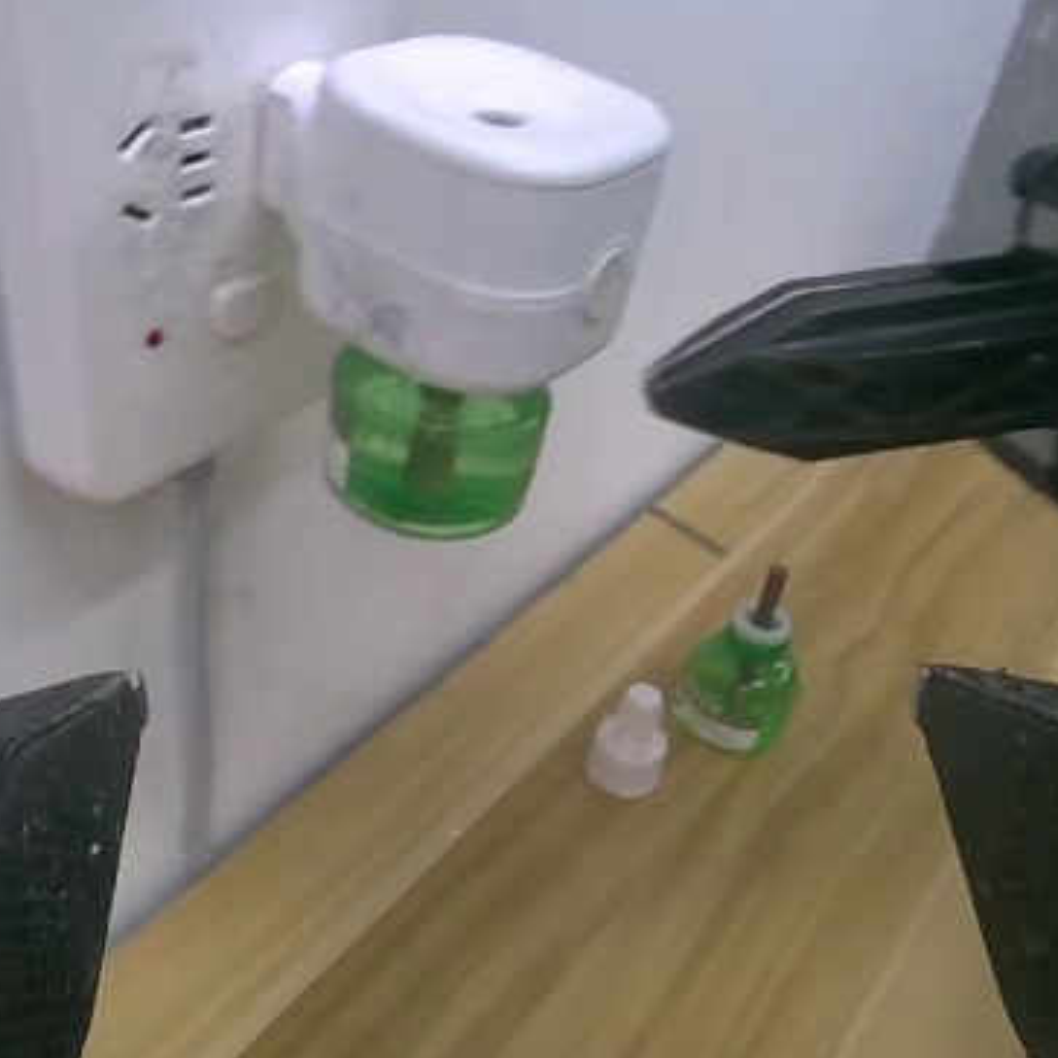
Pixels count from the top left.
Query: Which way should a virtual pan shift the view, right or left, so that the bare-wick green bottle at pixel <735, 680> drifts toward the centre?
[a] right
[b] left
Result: [a] right
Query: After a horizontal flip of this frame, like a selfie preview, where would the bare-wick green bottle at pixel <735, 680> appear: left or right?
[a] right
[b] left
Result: [b] left
